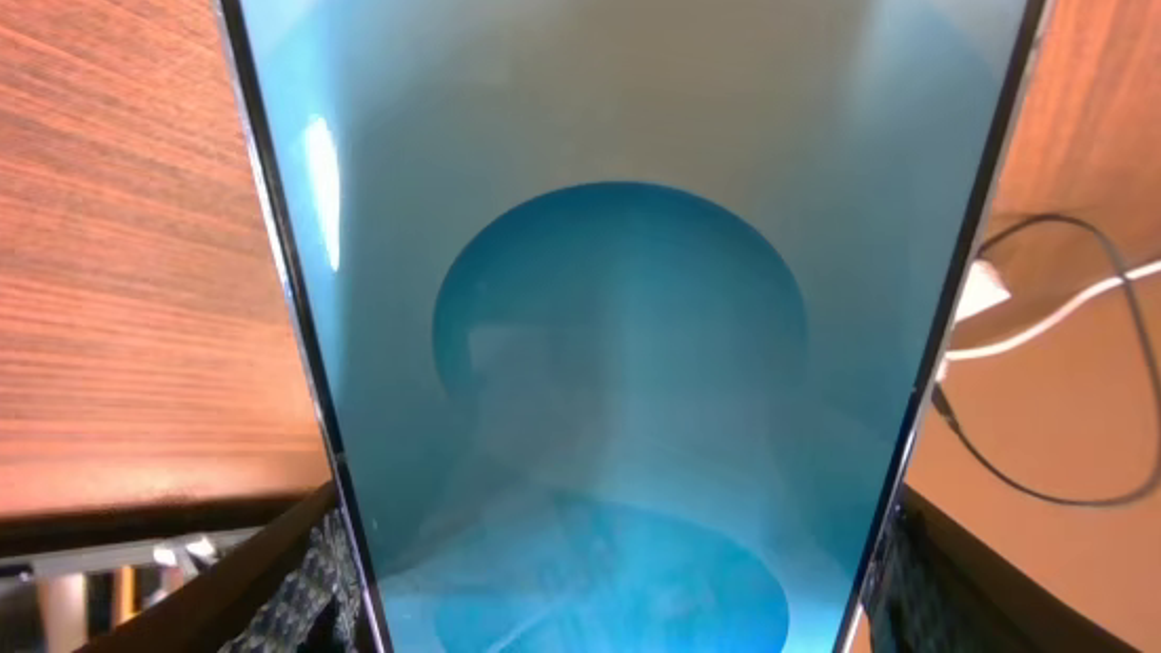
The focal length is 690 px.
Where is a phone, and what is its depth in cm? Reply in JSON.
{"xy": [628, 112], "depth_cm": 6.3}
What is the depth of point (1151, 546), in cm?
70.6
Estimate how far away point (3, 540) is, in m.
0.328
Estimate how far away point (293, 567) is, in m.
0.073
